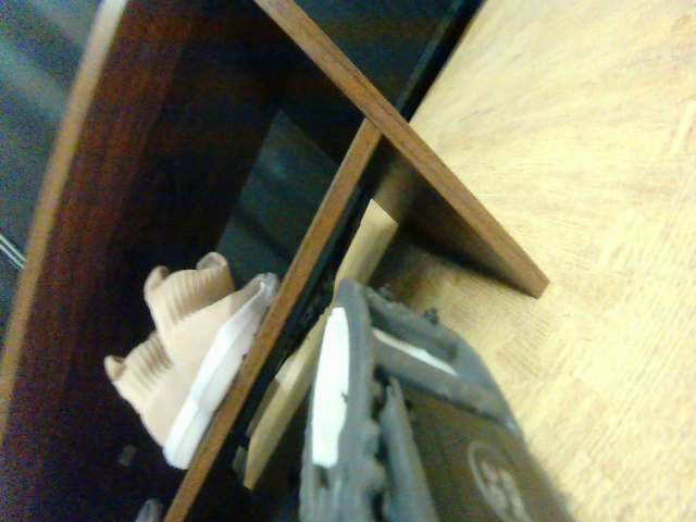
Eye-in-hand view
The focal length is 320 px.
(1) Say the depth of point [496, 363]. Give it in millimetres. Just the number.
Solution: 166
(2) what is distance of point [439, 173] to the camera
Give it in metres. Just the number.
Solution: 0.138
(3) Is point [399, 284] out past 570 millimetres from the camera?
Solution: Nope.
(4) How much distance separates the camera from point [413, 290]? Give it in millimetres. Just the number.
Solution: 273
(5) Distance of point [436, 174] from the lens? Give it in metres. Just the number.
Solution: 0.137
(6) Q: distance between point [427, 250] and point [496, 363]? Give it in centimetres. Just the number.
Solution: 13.1
